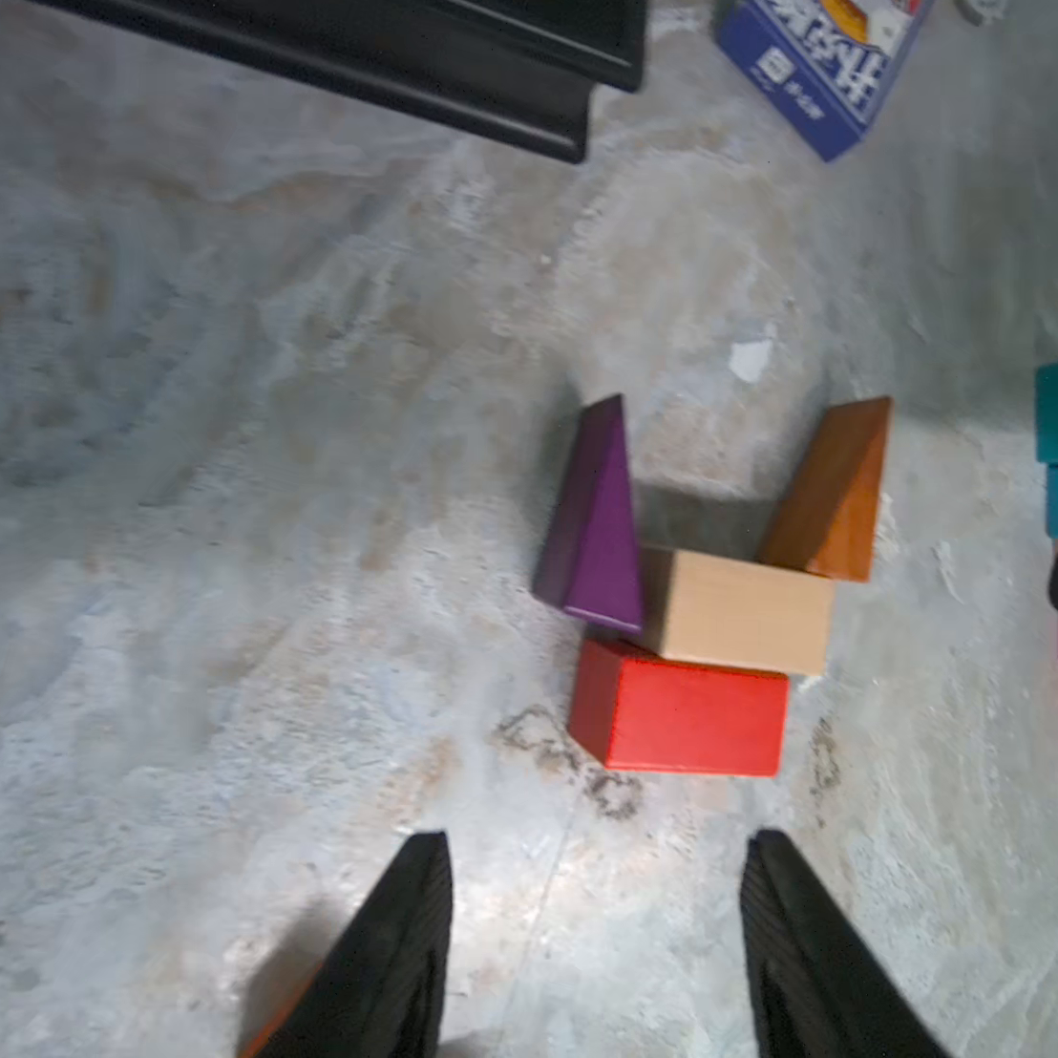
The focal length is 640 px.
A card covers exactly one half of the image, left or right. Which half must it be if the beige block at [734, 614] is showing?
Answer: Left
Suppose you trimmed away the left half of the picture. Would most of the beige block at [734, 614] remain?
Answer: Yes
